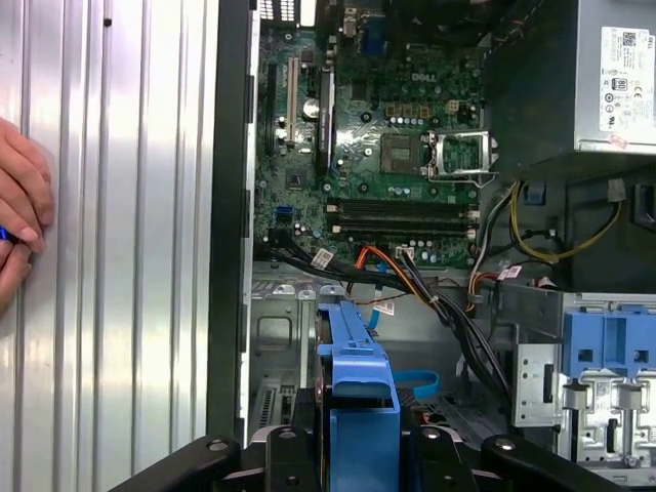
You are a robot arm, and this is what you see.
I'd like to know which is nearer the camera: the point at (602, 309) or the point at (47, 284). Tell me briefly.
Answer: The point at (602, 309).
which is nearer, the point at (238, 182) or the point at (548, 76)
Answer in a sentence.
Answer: The point at (238, 182) is closer to the camera.
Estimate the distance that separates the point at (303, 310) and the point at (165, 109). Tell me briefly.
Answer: ~10.3 inches
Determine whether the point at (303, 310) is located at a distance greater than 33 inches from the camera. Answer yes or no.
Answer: No
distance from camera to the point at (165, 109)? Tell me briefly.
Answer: Depth: 17.1 inches.
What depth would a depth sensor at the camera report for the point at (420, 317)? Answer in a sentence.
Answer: It's roughly 17.9 inches from the lens.
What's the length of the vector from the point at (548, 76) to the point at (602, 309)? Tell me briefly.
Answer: About 7.5 inches apart.
